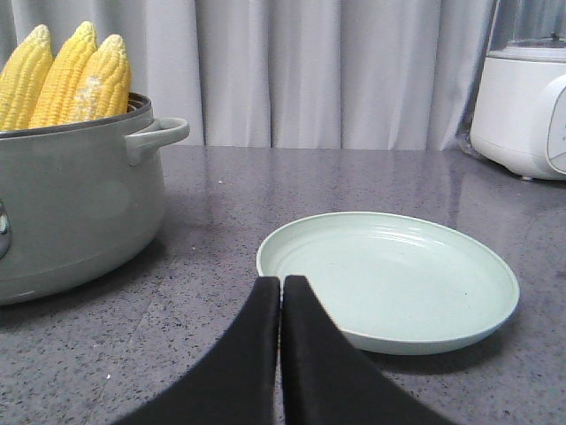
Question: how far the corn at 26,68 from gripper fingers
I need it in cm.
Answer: Around 42.7 centimeters to the corn at 26,68.

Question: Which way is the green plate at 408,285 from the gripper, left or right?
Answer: For the green plate at 408,285, it's right.

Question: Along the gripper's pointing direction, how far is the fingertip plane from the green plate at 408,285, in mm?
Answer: Around 209 millimeters forward.

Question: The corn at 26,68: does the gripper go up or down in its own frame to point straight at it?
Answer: For pointing at the corn at 26,68, the required vertical shift in the gripper's frame is up.

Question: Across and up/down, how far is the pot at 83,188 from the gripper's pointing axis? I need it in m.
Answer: To line the gripper up with the pot at 83,188 in its own frame, it should move 0.139 meters to the left and 0.035 meters down.

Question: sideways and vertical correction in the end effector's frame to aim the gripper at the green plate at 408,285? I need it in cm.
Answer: It's 10.5 centimeters to the right and 12.4 centimeters down.

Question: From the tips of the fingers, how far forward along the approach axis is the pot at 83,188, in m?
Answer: I'd say 0.197 meters.

